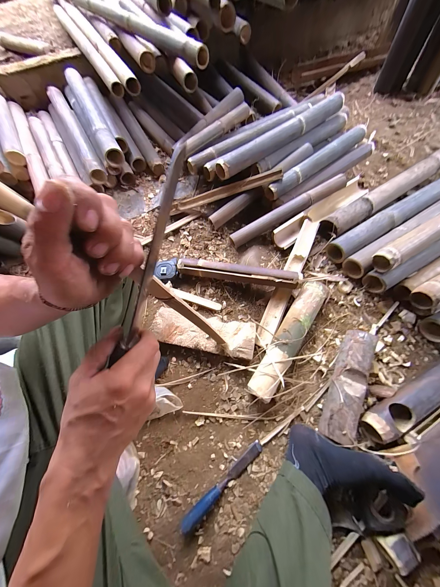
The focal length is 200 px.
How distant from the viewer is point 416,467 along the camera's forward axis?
42.3cm

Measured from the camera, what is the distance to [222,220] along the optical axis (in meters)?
0.730

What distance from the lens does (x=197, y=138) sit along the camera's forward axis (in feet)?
2.562

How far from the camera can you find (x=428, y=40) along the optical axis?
972 mm

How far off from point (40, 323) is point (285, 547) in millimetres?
513

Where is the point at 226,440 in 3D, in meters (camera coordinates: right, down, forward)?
(0.017, 0.367, 0.507)

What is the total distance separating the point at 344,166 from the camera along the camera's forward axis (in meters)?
0.787

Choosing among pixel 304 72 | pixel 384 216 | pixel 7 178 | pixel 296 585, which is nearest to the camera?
pixel 296 585

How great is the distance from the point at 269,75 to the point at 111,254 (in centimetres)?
145.1

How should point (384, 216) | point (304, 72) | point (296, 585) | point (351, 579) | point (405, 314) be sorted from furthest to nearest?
point (304, 72) → point (384, 216) → point (405, 314) → point (351, 579) → point (296, 585)

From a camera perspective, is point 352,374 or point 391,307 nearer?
point 352,374

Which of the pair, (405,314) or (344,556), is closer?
(344,556)

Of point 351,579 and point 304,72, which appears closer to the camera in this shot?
point 351,579

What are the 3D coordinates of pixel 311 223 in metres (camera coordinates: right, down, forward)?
(0.319, -0.247, 0.710)

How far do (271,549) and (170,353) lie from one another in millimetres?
426

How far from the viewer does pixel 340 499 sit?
435 mm

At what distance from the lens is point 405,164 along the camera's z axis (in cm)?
91.4

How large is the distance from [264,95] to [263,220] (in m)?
0.731

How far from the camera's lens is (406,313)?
611 mm

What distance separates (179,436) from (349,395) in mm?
425

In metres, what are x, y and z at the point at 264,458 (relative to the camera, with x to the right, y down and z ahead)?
(0.106, 0.397, 0.488)

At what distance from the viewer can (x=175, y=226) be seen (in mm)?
767

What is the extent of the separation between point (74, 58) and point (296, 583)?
1702 millimetres
